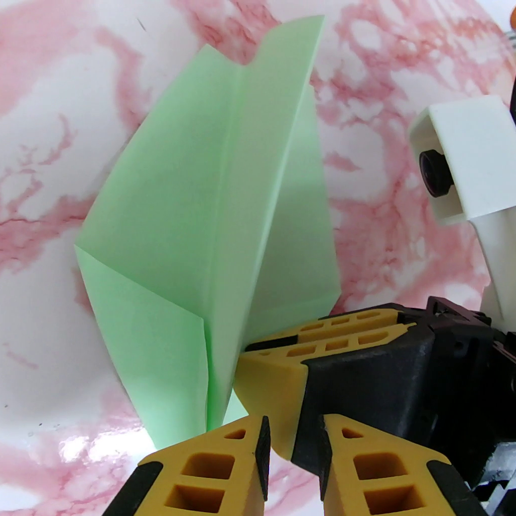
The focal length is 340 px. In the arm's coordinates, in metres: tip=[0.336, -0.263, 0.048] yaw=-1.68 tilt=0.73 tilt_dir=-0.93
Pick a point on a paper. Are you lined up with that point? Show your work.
Paper: pixel (205, 246)
Spot straight below the gripper: (227, 385)
Error right in the picture: about -0.002 m
Error up in the picture: about 0.051 m
Picture right, in the arm's axes = (cos(yaw), sin(yaw)) = (cos(-1.68), sin(-1.68)) = (-0.109, -0.994)
Picture up, in the arm's axes = (-sin(yaw), cos(yaw)) = (0.994, -0.109)
Move = error right * picture right + error up * picture up = -0.002 * (-0.109, -0.994) + 0.051 * (0.994, -0.109) = (0.051, -0.004) m
Goal = tip + move = (0.336, -0.263) + (0.051, -0.004) = (0.387, -0.267) m
Distance to move = sqrt(0.051^2 + (-0.004)^2) = 0.051 m
Lined up (within 0.02 m)? 0.051 >= 0.02, so no
